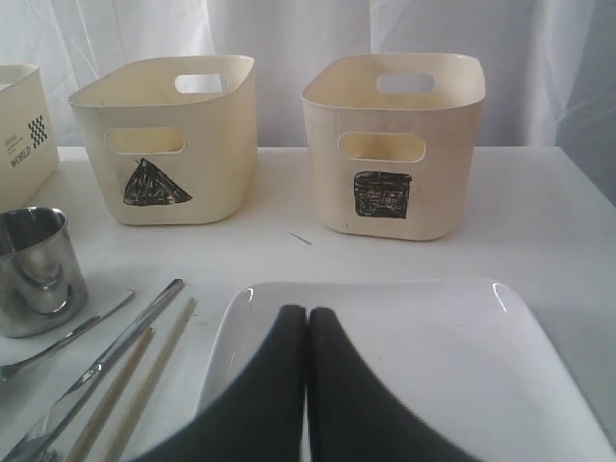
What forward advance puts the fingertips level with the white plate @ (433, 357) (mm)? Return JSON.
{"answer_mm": 203}
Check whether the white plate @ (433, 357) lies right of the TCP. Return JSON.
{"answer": true}
